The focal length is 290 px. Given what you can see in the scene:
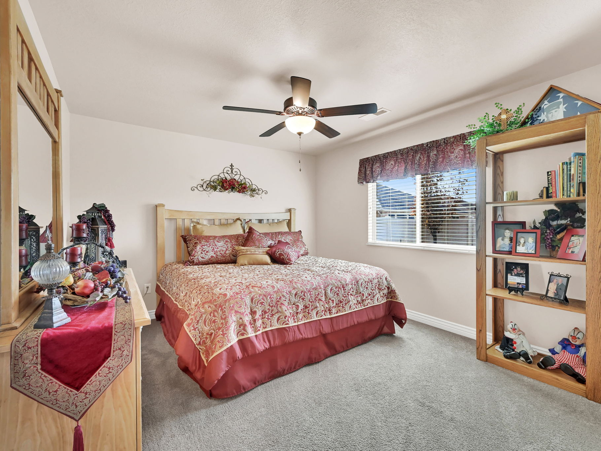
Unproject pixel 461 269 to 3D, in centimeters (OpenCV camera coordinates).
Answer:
(176, 48, 310)

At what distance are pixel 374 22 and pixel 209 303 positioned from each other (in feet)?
7.10

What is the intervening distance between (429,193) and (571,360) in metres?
2.02

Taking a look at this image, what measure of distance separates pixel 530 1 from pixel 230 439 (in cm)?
301

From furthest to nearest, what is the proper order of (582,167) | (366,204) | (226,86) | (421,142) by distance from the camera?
1. (366,204)
2. (421,142)
3. (226,86)
4. (582,167)

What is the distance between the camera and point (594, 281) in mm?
1932

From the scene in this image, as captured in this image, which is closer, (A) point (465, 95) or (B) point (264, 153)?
(A) point (465, 95)

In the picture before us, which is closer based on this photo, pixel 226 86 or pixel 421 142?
pixel 226 86

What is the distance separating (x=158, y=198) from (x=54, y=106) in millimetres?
1856

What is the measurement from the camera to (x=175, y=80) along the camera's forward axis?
99.0 inches

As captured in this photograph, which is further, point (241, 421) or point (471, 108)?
point (471, 108)

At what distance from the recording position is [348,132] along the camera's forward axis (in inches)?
154

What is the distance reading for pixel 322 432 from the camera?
1682mm

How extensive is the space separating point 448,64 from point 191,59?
1.98m

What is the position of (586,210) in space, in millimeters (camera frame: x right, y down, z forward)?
(2049, -104, 2011)

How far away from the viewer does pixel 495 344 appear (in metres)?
2.68

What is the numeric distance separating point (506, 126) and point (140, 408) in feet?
10.4

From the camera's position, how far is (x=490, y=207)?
8.83 feet

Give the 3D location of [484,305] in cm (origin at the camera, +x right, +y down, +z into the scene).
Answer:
(164, 71, 251)

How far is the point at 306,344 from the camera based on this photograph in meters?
2.46

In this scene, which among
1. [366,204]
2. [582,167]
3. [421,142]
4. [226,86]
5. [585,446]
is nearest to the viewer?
[585,446]

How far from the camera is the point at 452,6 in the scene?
1.63 m

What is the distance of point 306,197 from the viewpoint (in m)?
5.17
